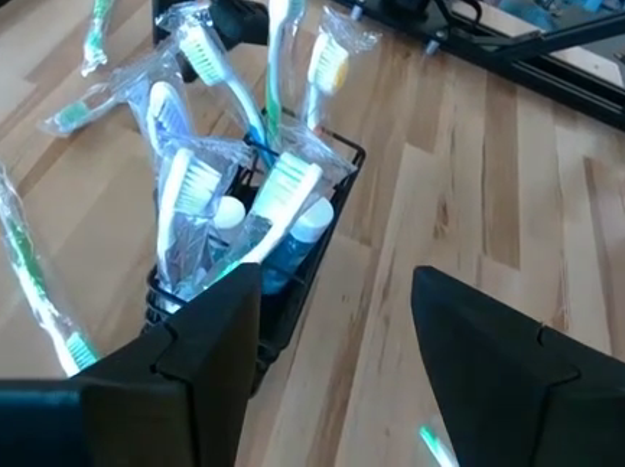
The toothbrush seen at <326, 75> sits 0.144 m from the gripper's fingertips.
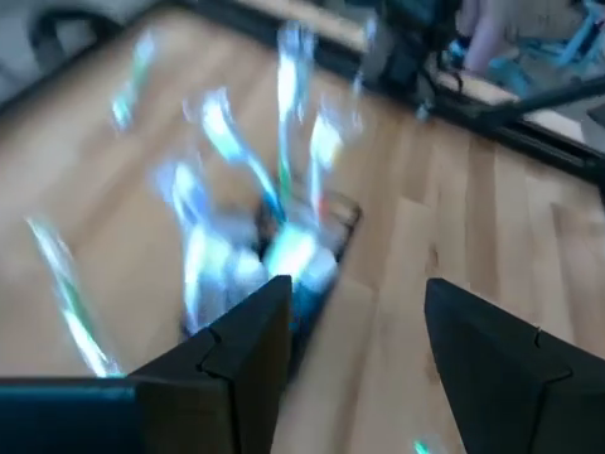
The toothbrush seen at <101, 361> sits 0.257 m from the gripper's fingertips.
